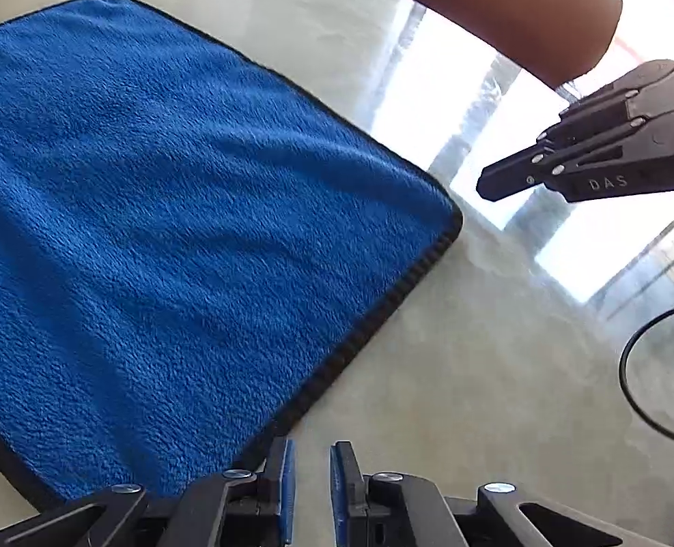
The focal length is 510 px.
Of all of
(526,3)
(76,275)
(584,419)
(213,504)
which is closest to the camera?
(213,504)

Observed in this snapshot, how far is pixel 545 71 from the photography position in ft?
2.805

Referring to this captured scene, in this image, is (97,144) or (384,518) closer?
(384,518)

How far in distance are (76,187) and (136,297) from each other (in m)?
0.080

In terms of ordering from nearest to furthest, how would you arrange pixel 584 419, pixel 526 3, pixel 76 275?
pixel 76 275, pixel 584 419, pixel 526 3

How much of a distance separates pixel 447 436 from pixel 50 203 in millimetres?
236

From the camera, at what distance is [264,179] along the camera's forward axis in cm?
29.3

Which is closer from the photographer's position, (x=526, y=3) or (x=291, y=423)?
(x=291, y=423)

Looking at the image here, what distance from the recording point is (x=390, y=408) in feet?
0.783

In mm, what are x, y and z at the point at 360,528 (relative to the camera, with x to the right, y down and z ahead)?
(5, 49, 88)

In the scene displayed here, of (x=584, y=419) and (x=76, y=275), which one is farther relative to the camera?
(x=584, y=419)

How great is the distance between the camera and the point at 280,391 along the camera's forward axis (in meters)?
0.219

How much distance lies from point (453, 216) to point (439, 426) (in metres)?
0.151

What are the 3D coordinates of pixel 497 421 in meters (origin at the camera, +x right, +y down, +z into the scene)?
(0.087, 0.078, 0.253)

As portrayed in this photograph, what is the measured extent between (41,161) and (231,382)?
6.64 inches

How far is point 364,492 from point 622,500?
0.241 meters

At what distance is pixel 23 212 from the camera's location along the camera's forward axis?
0.220m

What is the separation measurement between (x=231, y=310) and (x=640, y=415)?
0.277 m

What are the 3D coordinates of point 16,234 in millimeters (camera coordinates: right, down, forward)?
(-156, -23, 211)

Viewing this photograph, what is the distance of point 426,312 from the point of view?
0.283 metres

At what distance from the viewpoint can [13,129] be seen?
25.3 cm

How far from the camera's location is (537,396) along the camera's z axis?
27.3cm

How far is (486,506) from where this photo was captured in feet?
0.271
